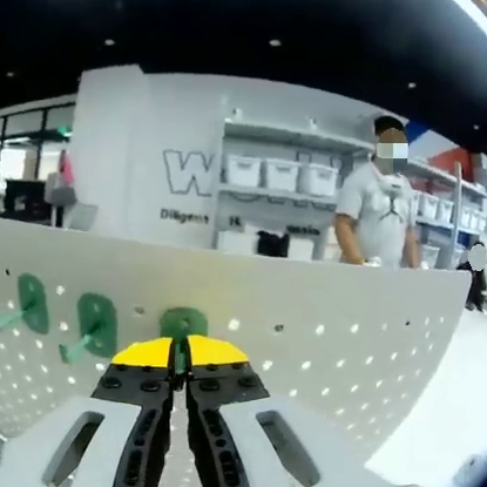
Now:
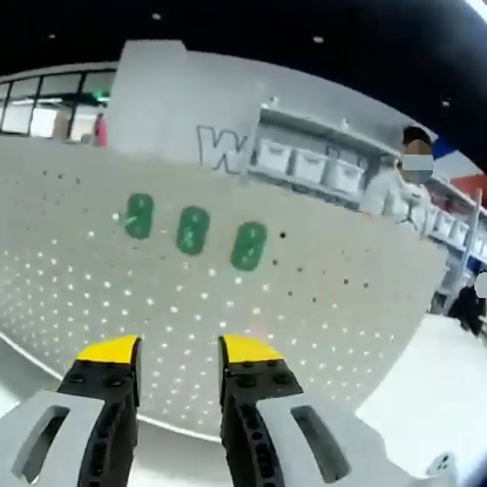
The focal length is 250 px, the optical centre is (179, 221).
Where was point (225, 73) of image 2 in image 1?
[185, 92]
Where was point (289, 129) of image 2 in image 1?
[256, 140]
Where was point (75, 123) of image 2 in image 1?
[42, 162]
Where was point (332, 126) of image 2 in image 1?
[300, 129]
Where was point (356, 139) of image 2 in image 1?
[326, 139]
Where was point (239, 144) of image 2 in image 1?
[207, 164]
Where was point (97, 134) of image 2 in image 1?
[63, 171]
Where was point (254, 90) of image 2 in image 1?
[216, 106]
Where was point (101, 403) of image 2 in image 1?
on the gripper
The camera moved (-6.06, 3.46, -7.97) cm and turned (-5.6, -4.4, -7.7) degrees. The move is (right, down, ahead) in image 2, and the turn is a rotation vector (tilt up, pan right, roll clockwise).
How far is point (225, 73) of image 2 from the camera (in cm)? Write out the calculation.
Match in image 1: (185, 92)
Lens distortion: too large to triangulate
Depth ≈ 247.2 cm
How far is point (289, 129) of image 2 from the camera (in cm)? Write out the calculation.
Match in image 1: (256, 140)
Lens distortion: too large to triangulate
Depth ≈ 228.1 cm
